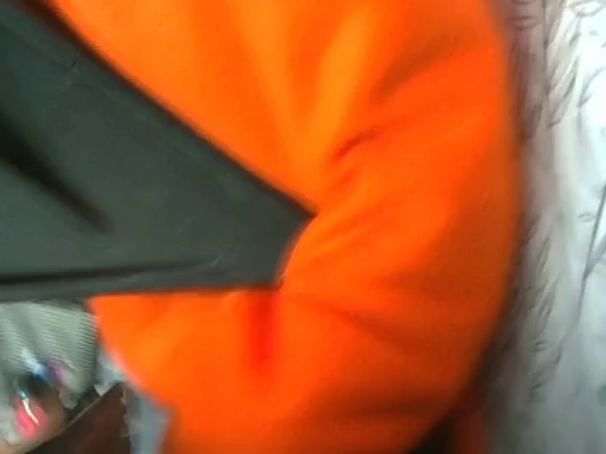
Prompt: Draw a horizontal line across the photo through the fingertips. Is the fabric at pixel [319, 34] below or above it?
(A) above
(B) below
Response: (A) above

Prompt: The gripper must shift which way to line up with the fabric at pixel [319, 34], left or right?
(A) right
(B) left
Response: (A) right

